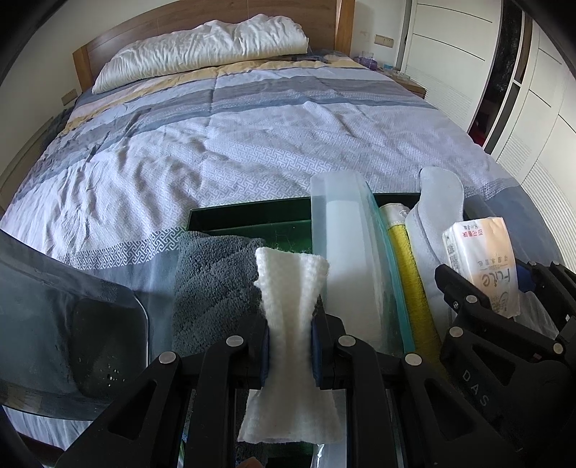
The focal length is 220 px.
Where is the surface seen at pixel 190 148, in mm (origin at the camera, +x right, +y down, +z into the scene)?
(-165, -161, 324)

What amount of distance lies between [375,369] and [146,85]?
1.175 meters

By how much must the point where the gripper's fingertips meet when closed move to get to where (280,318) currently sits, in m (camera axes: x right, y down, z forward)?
(-0.003, -0.001, -0.033)

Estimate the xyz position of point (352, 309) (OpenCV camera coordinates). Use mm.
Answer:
(40, 41, 130)

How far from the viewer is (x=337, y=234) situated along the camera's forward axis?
0.539 feet

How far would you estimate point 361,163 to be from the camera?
284mm

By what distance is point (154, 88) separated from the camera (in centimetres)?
64.2

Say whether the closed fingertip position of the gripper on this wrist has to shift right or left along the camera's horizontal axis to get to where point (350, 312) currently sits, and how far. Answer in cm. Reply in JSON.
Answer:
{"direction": "right", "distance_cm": 3.8}

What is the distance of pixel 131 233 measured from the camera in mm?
227

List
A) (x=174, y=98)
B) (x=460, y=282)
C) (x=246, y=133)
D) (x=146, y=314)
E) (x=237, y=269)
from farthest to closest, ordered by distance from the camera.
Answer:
(x=174, y=98) → (x=246, y=133) → (x=146, y=314) → (x=237, y=269) → (x=460, y=282)

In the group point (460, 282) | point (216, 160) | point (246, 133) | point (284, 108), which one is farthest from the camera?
point (284, 108)

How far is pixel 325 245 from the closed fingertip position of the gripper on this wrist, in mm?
53

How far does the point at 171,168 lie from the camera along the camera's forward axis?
0.294m

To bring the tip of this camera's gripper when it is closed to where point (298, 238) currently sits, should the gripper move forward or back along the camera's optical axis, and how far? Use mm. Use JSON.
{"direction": "forward", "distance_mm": 83}

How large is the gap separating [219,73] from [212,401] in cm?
100.1

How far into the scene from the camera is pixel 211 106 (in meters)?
0.438

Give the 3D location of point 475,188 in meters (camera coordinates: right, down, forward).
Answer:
(0.317, -0.094, 0.271)

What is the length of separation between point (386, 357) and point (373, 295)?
0.067m

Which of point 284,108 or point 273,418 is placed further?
point 284,108

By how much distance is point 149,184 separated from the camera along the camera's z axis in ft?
0.907

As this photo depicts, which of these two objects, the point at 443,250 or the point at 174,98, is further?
the point at 174,98

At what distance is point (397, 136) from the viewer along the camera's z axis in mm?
341

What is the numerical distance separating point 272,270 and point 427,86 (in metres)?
1.681

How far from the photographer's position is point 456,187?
171mm

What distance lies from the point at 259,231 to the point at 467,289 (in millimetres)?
185

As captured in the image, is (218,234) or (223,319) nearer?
(223,319)

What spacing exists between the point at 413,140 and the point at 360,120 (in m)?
0.110
